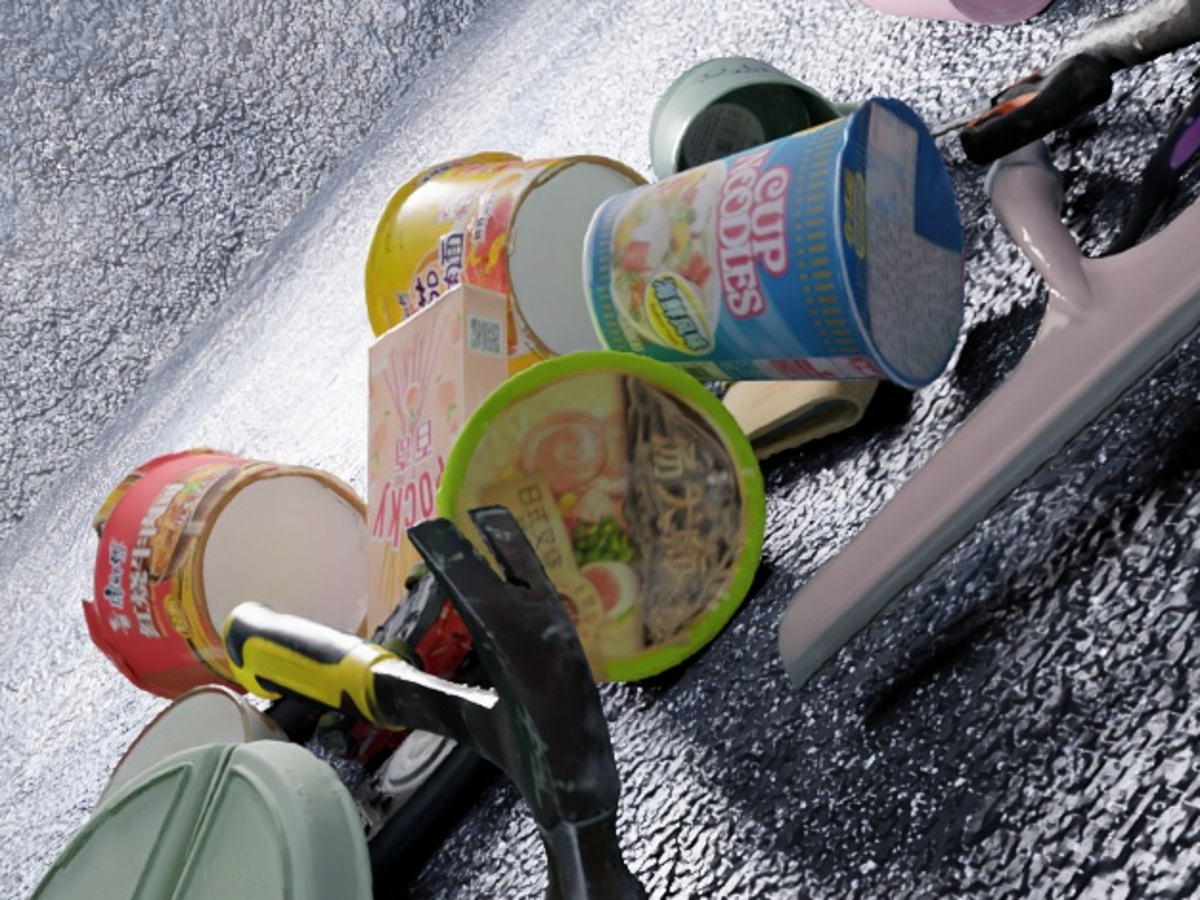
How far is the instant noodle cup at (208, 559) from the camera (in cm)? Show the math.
Edge pixels: (83, 602), (367, 602)
Physical size ≈ 14.5 cm
Size in pixels = 367 - 83 = 284 px
Focal length ≈ 1760 px
Depth = focal length * physical size / size in pixels = 1760 * 14.5 / 284 = 89.9 cm
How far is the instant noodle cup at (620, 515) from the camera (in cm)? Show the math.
Edge pixels: (507, 379), (733, 616)
Physical size ≈ 12.0 cm
Size in pixels = sqrt((733 - 507)^2 + (616 - 379)^2) = 327 px
Depth = focal length * physical size / size in pixels = 1760 * 12.0 / 327 = 64.6 cm
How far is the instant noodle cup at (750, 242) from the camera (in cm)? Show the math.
Edge pixels: (583, 247), (964, 247)
Physical size ≈ 13.3 cm
Size in pixels = 964 - 583 = 381 px
Depth = focal length * physical size / size in pixels = 1760 * 13.3 / 381 = 61.4 cm
